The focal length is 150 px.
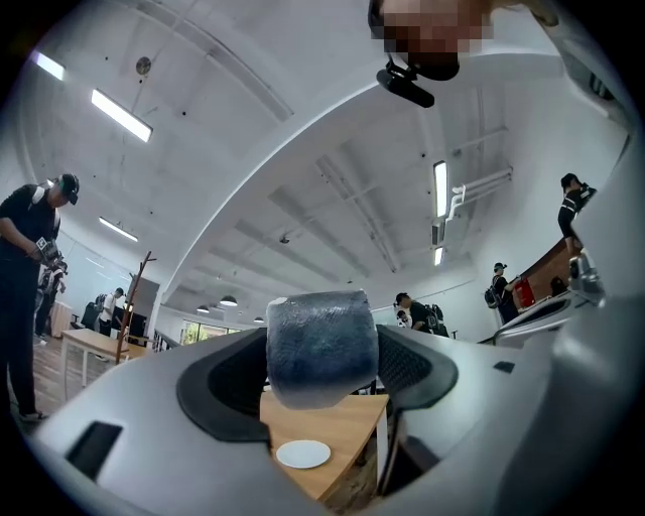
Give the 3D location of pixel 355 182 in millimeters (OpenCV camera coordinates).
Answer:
(590, -1246, 2408)

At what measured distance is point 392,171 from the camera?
2291 millimetres

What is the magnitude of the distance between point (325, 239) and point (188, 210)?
3.41m

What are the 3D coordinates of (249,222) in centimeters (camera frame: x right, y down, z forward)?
(-168.0, -80.2, 336.9)

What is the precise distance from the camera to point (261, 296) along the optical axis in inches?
263.34

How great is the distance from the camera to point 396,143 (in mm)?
1861

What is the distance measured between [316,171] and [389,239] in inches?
106.25

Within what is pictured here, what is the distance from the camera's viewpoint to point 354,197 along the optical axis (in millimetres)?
2588

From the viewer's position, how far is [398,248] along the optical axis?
440.4cm

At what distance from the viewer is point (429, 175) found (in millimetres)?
2266

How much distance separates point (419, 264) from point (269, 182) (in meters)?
6.24

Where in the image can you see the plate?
(302, 454)

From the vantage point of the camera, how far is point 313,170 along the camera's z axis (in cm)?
238.7

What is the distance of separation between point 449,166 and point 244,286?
6.99m

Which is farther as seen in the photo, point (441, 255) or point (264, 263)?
point (264, 263)

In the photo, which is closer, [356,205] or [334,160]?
[334,160]

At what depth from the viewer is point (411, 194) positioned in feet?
8.77

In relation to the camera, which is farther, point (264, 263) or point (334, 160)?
point (264, 263)
